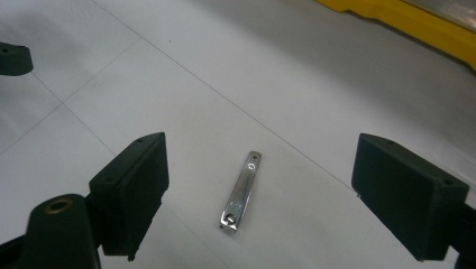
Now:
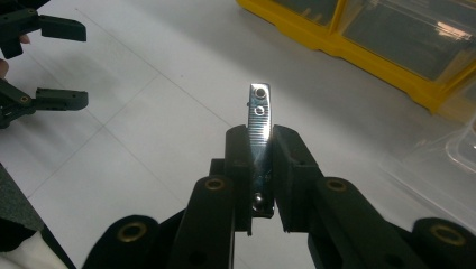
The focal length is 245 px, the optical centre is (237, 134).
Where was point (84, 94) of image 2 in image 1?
[23, 50]
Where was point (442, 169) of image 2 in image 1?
out of view
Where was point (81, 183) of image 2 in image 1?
[26, 179]
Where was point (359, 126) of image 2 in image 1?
[404, 105]
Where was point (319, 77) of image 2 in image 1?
[348, 45]
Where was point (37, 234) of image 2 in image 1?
out of view
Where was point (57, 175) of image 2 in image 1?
out of view
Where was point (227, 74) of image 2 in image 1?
[228, 40]
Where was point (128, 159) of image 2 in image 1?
[94, 147]
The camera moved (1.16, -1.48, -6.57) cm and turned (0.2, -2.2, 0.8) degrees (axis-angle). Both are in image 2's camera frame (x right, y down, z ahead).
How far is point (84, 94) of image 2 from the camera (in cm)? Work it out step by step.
In image 1: (23, 50)
Lens distortion: small
With the camera's turn undone = (23, 50) rotated by (-0.2, 2.2, -0.8) degrees = (38, 56)
Disparity in x = 38 − 84 = -46 px
Pixels from centre = 38 − 237 = -199 px
Depth = (focal length × move right − pixels from centre × move ahead) / disparity = (245 × 1.16 − (-199) × (-6.57)) / (-46) = (284.2 − 1307.43) / (-46) = -1023.23 / (-46) = 22.2 cm
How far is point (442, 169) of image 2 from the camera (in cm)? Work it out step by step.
In image 1: out of view, so can't triangulate
Depth ≈ 22.3 cm
